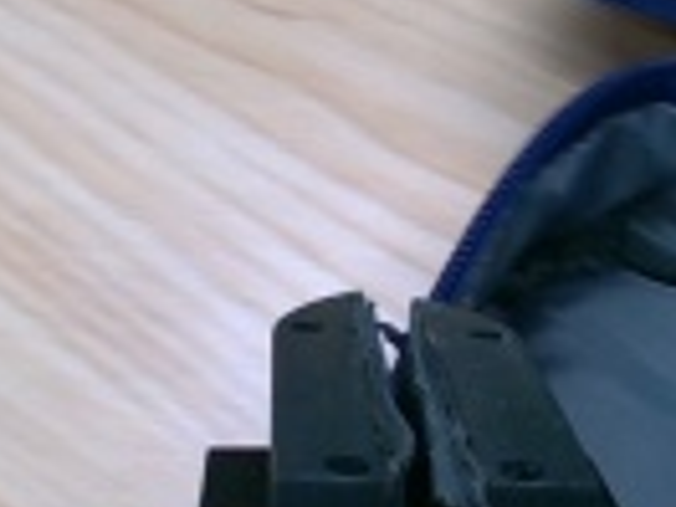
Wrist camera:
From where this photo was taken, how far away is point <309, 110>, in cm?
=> 20.8 centimetres
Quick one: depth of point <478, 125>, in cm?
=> 20.3 centimetres
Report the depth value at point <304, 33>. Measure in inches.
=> 8.8 inches
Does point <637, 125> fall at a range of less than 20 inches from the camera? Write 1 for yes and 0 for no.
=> 1
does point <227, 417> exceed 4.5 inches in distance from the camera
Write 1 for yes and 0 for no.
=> 1
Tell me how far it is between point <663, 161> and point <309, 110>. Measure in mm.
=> 64 millimetres
